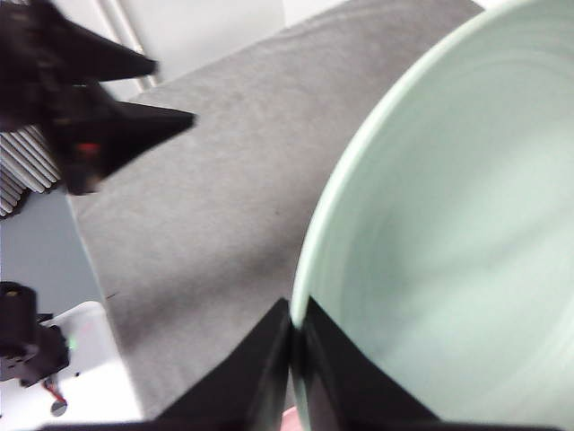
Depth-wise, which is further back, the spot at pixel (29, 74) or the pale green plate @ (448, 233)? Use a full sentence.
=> Comparing the pale green plate @ (448, 233) and the spot at pixel (29, 74), the more distant object is the spot at pixel (29, 74).
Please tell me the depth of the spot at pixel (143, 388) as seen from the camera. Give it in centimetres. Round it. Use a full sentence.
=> The spot at pixel (143, 388) lies at roughly 47 centimetres from the camera.
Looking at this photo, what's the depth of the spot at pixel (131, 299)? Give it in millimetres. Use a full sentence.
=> Measured from the camera, the spot at pixel (131, 299) is 519 millimetres away.
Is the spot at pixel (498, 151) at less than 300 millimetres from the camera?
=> Yes.
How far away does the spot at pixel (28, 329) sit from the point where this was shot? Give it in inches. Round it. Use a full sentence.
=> The estimated depth of the spot at pixel (28, 329) from the camera is 16 inches.
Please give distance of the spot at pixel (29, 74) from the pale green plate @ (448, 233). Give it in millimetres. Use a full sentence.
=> The Euclidean distance from the spot at pixel (29, 74) to the pale green plate @ (448, 233) measures 245 millimetres.
